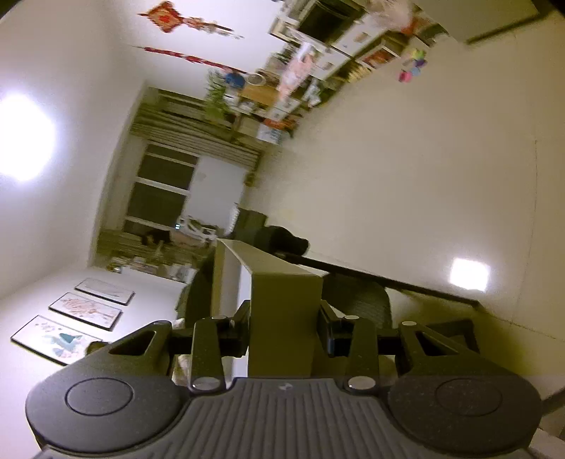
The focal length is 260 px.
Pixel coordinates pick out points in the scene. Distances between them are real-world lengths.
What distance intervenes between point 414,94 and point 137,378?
5.064 feet

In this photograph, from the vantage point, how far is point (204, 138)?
436.0cm

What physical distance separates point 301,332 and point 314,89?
101.71 inches

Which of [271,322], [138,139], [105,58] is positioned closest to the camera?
[271,322]

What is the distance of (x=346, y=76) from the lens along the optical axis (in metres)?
1.843

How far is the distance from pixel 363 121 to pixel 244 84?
1797mm

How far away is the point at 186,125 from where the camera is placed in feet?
13.925

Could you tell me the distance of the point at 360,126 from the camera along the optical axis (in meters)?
1.609

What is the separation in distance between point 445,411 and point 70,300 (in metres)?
3.066

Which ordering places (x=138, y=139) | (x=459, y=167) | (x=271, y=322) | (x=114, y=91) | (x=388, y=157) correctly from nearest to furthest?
(x=271, y=322)
(x=459, y=167)
(x=388, y=157)
(x=114, y=91)
(x=138, y=139)

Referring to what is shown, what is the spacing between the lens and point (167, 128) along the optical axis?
4177mm

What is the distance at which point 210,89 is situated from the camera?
112.22 inches

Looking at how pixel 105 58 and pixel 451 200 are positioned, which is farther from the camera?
pixel 105 58

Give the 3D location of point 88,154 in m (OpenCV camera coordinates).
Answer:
(-2.582, -1.165, 2.680)

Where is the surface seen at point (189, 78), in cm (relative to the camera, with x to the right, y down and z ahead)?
(-120.5, -211.6, 280.4)

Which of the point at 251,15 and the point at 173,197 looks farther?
the point at 173,197

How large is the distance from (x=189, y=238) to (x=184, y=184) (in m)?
0.997

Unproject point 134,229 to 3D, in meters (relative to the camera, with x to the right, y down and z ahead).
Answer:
(-2.730, -0.231, 4.345)

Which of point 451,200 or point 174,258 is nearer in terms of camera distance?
point 451,200

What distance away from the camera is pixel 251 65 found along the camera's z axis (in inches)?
92.61

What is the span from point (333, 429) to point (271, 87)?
311.0 cm

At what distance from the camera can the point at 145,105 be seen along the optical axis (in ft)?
12.054

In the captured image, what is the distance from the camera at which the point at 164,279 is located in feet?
12.642
